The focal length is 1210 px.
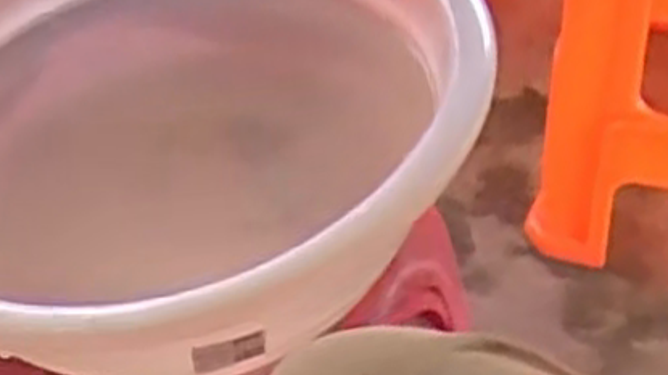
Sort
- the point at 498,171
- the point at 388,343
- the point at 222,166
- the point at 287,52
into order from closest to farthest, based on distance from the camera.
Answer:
the point at 388,343 < the point at 222,166 < the point at 287,52 < the point at 498,171

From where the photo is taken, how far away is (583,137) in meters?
1.036

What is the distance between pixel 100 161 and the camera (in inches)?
30.25

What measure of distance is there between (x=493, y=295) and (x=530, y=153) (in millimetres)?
153

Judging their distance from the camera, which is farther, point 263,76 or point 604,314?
point 604,314

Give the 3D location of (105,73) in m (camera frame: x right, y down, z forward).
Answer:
(-0.152, -0.076, 0.803)

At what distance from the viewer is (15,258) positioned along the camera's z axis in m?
0.814

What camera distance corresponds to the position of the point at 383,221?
1.939 ft

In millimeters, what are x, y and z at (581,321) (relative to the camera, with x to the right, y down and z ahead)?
(222, 120, 1081)

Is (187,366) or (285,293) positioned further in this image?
(187,366)

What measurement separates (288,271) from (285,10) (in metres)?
0.353

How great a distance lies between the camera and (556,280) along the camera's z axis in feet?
3.737

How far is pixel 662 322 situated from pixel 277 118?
48.8 cm

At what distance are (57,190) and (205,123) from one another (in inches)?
4.67

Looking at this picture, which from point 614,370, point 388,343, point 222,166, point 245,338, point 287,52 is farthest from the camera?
point 614,370

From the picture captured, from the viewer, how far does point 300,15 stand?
879 millimetres

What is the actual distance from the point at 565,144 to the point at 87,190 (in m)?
0.461

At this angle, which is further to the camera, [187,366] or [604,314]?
[604,314]

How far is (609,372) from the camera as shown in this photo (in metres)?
1.030

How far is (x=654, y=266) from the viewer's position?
3.727 feet

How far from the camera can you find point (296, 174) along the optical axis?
792 mm

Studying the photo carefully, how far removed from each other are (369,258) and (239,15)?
309 mm

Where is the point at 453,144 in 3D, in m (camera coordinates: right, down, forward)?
(0.060, -0.022, 0.603)
